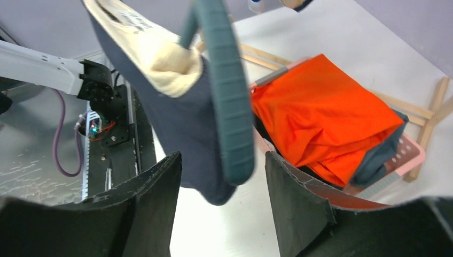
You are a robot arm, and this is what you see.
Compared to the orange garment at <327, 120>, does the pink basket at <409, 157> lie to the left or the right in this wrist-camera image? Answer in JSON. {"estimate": "right"}
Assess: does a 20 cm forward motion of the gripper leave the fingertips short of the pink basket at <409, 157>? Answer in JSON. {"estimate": false}
